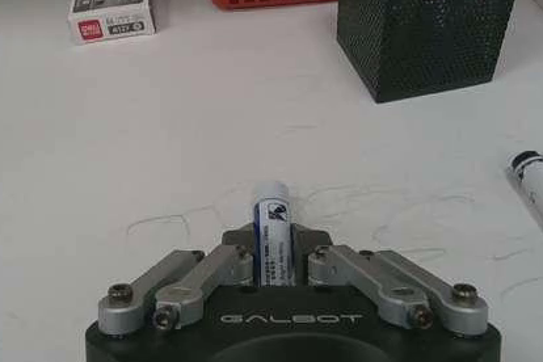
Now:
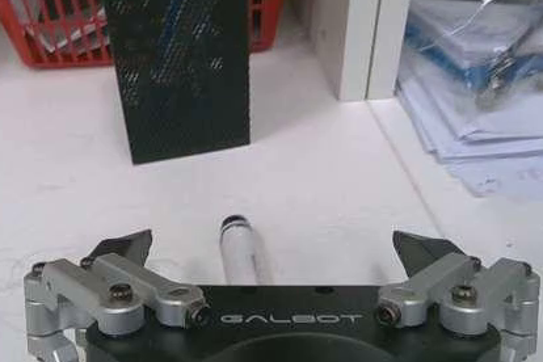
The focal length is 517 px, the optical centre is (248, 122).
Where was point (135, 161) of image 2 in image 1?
[378, 100]
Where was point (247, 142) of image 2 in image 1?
[490, 78]
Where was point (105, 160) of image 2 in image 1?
[344, 99]
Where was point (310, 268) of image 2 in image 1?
out of view
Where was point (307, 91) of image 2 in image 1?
[528, 24]
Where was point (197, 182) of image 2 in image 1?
[452, 120]
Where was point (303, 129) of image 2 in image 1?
[542, 63]
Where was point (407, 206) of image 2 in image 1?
out of view
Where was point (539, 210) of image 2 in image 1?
out of view
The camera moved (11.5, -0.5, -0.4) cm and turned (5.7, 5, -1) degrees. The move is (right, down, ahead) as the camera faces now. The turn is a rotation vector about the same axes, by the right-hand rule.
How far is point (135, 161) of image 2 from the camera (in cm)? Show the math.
Match in image 1: (378, 100)
Lens distortion: small
Corrected for the turn = (378, 100) rotated by (-5.7, -5, 1) degrees = (331, 153)
Disparity in x = 331 - 135 = 196 px
Pixels from centre = 331 - 248 = 83 px
Depth = (focal length · move right - pixels from centre · move ahead) / disparity = (517 · 11.5 - 83 · (-0.4)) / 196 = (5945.5 - (-33.2)) / 196 = 5978.7 / 196 = 30.5 cm
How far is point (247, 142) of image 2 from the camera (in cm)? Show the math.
Match in image 1: (490, 78)
Lens distortion: small
Corrected for the turn = (490, 78) rotated by (-5.7, -5, 1) degrees = (437, 134)
Disparity in x = 437 - 247 = 190 px
Pixels from centre = 437 - 248 = 189 px
Depth = (focal length · move right - pixels from centre · move ahead) / disparity = (517 · 11.5 - 189 · (-0.4)) / 190 = (5945.5 - (-75.6)) / 190 = 6021.1 / 190 = 31.7 cm
